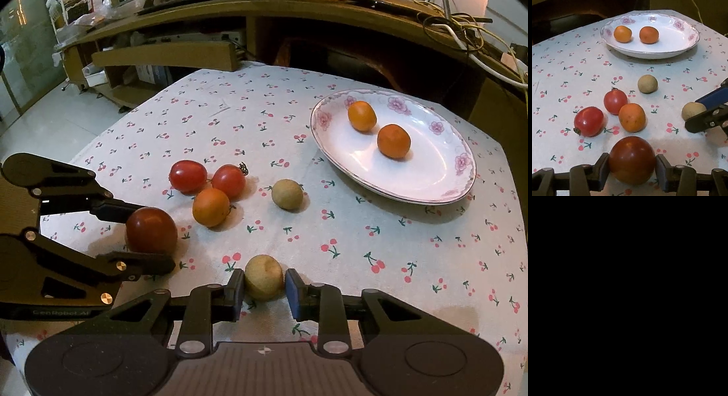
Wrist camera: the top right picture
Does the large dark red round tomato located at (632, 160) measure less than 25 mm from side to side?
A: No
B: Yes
A
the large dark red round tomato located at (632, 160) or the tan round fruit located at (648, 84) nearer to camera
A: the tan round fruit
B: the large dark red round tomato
B
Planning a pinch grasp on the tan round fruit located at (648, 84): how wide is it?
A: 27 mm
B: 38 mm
A
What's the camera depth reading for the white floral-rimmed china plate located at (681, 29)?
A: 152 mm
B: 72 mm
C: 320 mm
C
